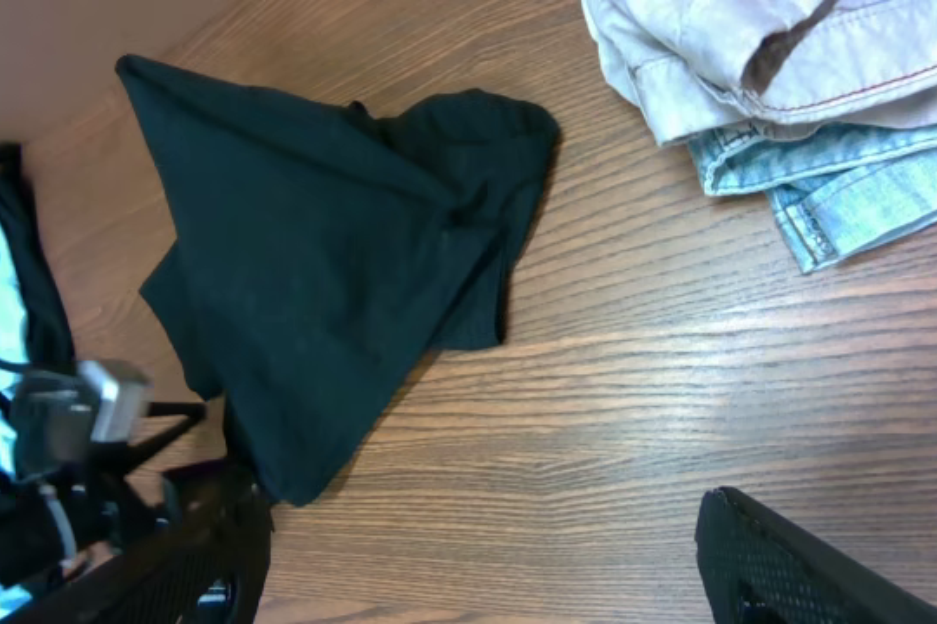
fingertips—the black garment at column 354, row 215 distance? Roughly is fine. approximately 336 mm
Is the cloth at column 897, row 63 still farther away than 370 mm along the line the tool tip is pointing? no
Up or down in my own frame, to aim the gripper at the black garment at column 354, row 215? down
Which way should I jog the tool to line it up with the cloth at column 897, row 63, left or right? right
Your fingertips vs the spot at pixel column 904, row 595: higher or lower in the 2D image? higher
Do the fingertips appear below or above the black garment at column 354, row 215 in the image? below
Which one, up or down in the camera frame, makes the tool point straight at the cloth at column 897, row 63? up
